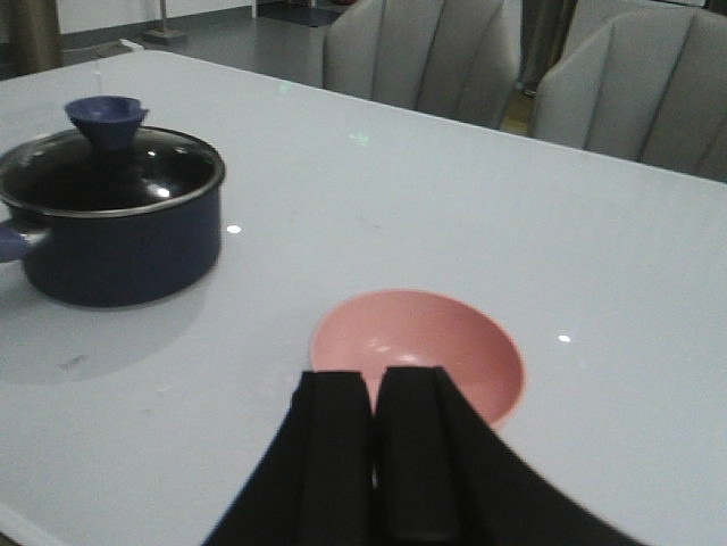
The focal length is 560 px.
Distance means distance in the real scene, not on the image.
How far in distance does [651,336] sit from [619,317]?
0.096ft

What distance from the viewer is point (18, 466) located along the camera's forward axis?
0.323 metres

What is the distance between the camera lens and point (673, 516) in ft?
1.107

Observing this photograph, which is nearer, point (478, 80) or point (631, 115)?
point (631, 115)

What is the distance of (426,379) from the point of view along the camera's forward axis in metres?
0.106

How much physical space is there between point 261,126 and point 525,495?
31.41 inches

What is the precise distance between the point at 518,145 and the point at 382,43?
2.222 ft

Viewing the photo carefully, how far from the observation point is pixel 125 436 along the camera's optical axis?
0.348 meters

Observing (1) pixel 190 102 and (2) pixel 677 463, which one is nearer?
(2) pixel 677 463

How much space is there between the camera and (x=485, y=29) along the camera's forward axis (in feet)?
4.227

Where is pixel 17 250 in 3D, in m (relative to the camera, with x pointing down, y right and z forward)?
(-0.006, -0.232, 0.382)

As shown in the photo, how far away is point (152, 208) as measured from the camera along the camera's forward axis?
0.409 meters

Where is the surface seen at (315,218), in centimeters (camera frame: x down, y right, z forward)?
(-4.4, -4.8, 60.1)

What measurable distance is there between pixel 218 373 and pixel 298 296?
0.354 ft

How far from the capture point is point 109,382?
38.4 centimetres

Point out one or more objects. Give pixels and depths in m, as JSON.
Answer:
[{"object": "pot", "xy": [126, 243], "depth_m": 0.410}, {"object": "pink bowl", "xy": [437, 342], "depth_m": 0.409}]

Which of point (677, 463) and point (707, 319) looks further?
point (707, 319)

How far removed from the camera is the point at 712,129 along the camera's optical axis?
1.134 metres
